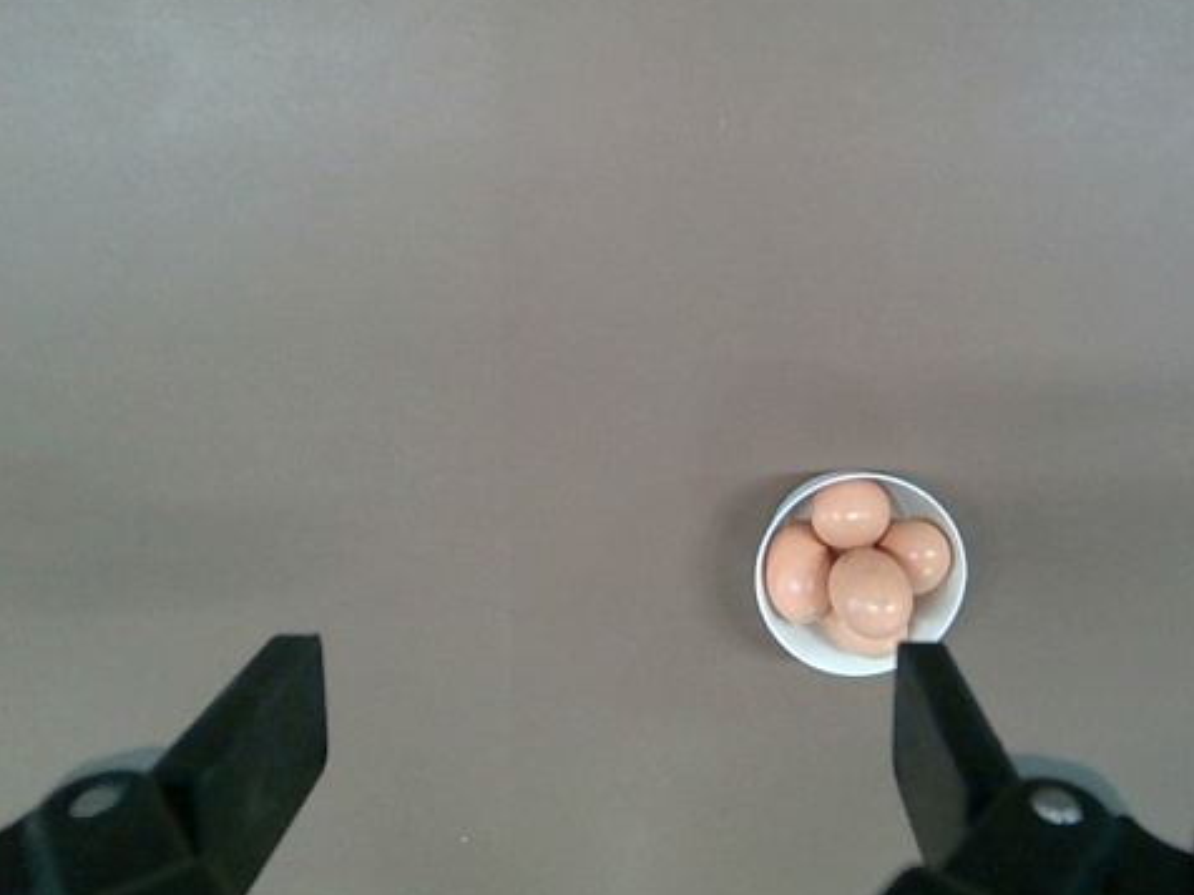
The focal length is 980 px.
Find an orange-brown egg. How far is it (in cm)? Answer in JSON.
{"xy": [913, 541], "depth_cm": 54.3}
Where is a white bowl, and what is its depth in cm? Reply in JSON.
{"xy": [936, 612], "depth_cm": 54.8}
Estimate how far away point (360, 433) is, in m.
0.569
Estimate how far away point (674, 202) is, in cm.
55.4
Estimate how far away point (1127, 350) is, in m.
0.570
